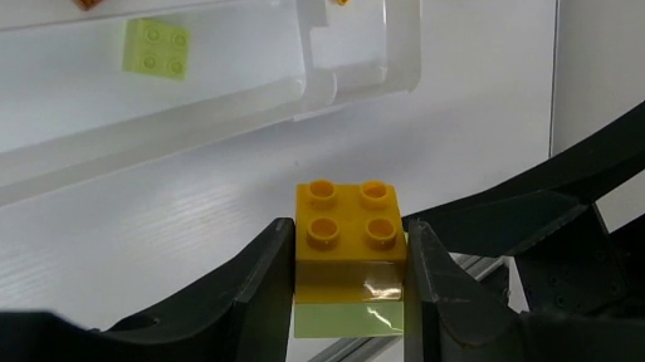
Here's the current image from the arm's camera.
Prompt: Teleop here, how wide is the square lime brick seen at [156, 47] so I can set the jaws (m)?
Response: 0.035

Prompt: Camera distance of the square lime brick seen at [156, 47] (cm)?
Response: 28.9

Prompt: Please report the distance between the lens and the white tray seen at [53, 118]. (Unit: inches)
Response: 10.9

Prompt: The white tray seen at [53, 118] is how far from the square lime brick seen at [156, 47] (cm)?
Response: 7.0

